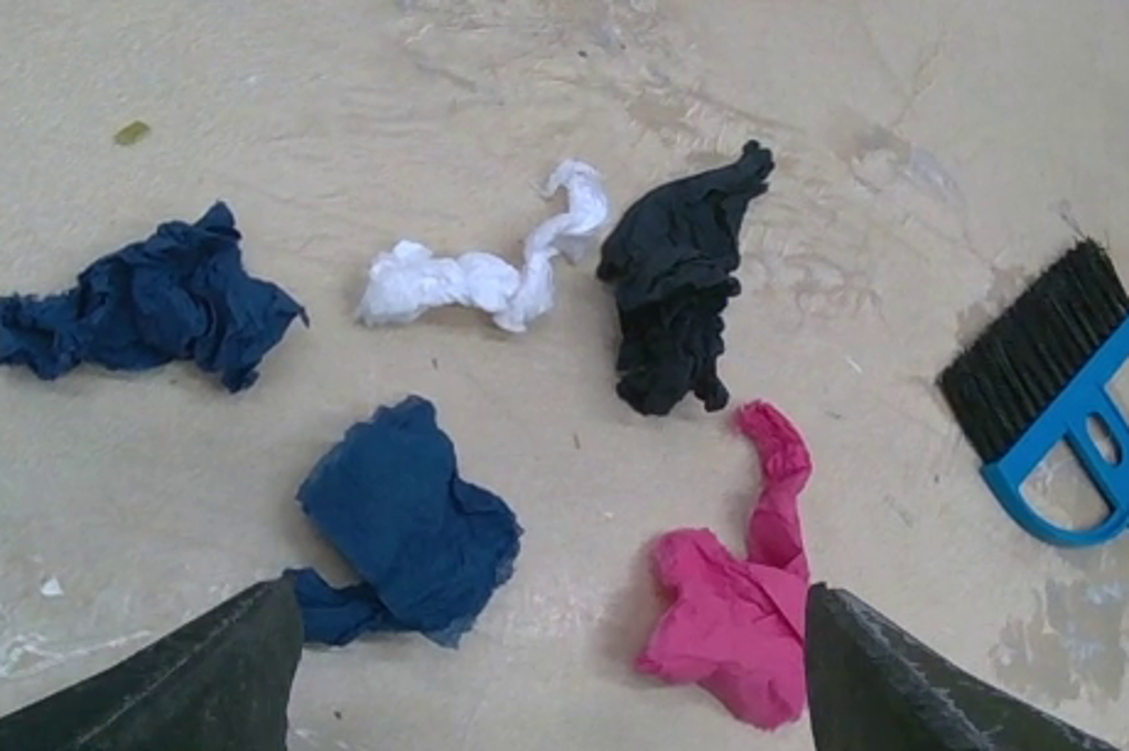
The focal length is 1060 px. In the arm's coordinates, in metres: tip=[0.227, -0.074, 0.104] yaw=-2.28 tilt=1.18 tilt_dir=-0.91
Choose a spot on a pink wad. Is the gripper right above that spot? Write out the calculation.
Pink wad: at (732, 629)
Going straight down, the gripper lands at: (370, 656)
Error right in the picture ≈ 0.084 m
Error up in the picture ≈ 0.009 m
Picture right, in the arm's axes = (cos(yaw), sin(yaw)) = (cos(-2.28), sin(-2.28)) = (-0.651, -0.759)
Picture up, in the arm's axes = (-sin(yaw), cos(yaw)) = (0.759, -0.651)
Move = error right × picture right + error up × picture up = 0.084 × (-0.651, -0.759) + 0.009 × (0.759, -0.651) = (-0.048, -0.070) m
Target = tip + move = (0.227, -0.074) + (-0.048, -0.070) = (0.179, -0.144) m
Distance to move = √((-0.048)² + (-0.070)²) = 0.085 m
Lined up (within 0.02 m)? 0.085 ≥ 0.02, so no
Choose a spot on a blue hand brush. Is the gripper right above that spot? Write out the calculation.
Blue hand brush: at (1029, 379)
Going straight down, the gripper lands at: (370, 656)
Error right in the picture ≈ 0.209 m
Error up in the picture ≈ 0.097 m
Picture right, in the arm's axes = (cos(yaw), sin(yaw)) = (cos(-2.28), sin(-2.28)) = (-0.651, -0.759)
Picture up, in the arm's axes = (-sin(yaw), cos(yaw)) = (0.759, -0.651)
Move = error right × picture right + error up × picture up = 0.209 × (-0.651, -0.759) + 0.097 × (0.759, -0.651) = (-0.062, -0.222) m
Target = tip + move = (0.227, -0.074) + (-0.062, -0.222) = (0.165, -0.296) m
Distance to move = √((-0.062)² + (-0.222)²) = 0.230 m
Lined up (within 0.02 m)? 0.230 ≥ 0.02, so no
